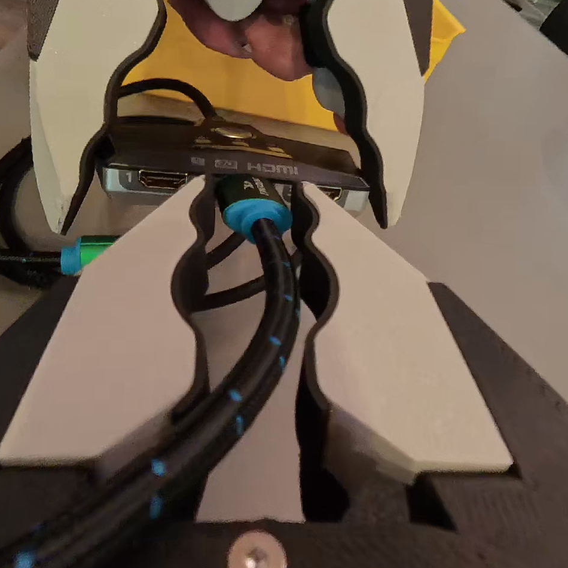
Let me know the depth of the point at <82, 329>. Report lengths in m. 0.082 m from the camera.
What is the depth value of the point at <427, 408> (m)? About 0.074 m from the camera.
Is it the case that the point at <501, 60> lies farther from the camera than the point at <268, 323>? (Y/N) Y
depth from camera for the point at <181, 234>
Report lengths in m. Depth: 0.105 m.
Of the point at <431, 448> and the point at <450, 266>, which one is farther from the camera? That would be the point at <450, 266>.
